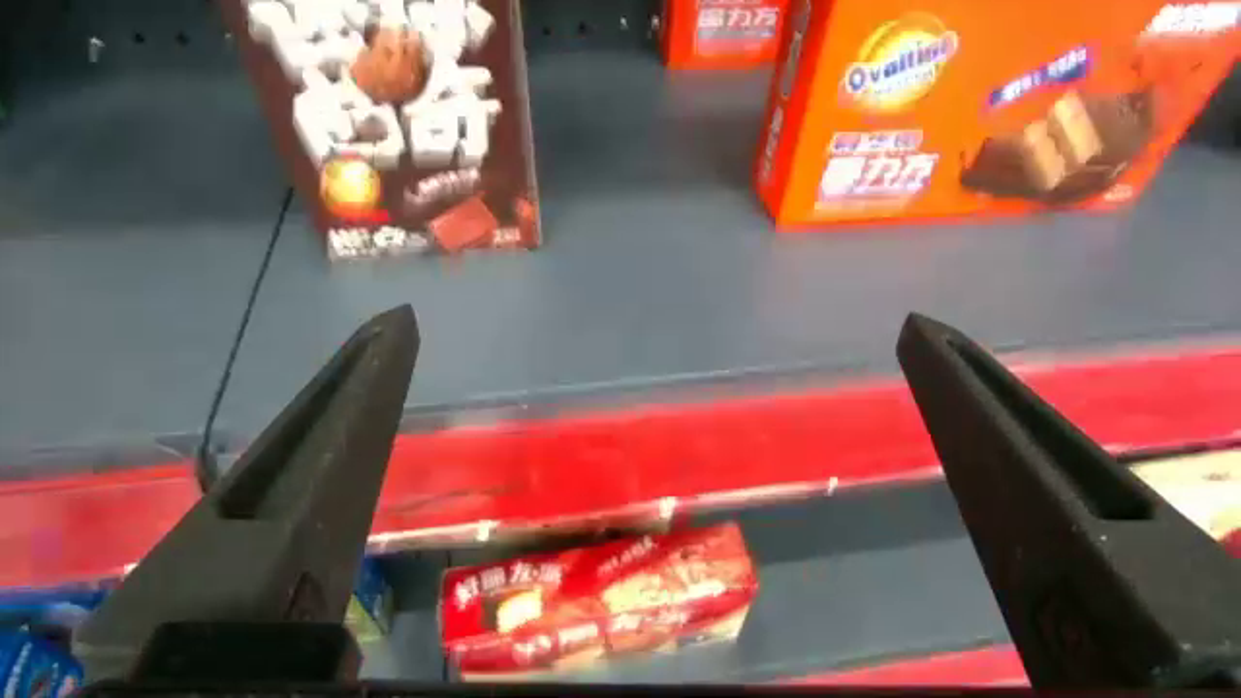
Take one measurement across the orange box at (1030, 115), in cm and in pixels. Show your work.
Physical span ≈ 17.9 cm
Opposite edges: (766, 115), (1197, 115)
Span in pixels = 1197 - 766 = 431 px
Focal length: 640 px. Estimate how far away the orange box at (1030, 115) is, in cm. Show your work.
Depth = focal length × physical span / span in pixels = 640 × 17.9 / 431 = 26.6 cm
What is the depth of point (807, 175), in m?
0.266
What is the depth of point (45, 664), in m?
0.438
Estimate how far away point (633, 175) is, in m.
0.320
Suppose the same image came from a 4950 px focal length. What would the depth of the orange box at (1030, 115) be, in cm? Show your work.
Depth = focal length × physical span / span in pixels = 4950 × 17.9 / 431 = 205.6 cm
